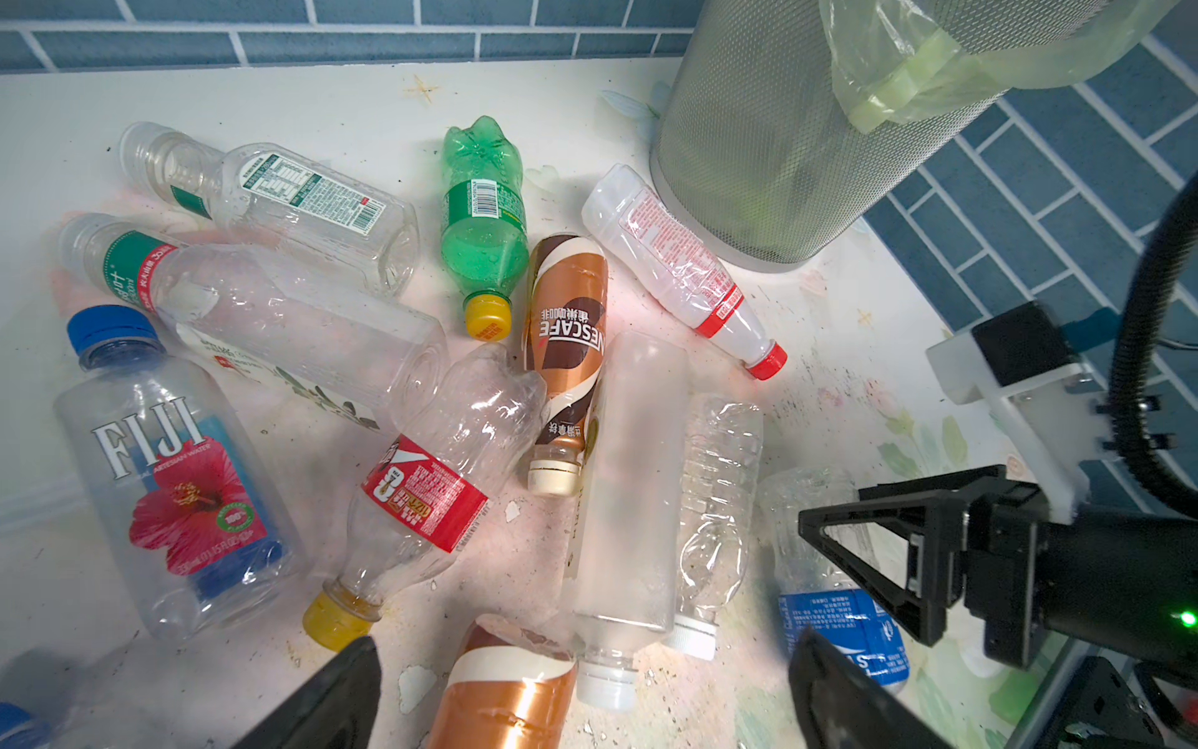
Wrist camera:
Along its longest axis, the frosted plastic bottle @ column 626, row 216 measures 20.7 centimetres.
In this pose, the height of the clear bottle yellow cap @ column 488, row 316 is 4.5 centimetres.
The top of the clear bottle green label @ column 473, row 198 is 6.2 centimetres above the table.
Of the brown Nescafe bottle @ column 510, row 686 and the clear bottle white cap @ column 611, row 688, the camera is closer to the brown Nescafe bottle.
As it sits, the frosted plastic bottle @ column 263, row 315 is 7.3 centimetres tall.
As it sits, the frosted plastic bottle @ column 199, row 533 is 5.5 centimetres tall.
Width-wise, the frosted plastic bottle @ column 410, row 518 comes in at 5.7 centimetres.
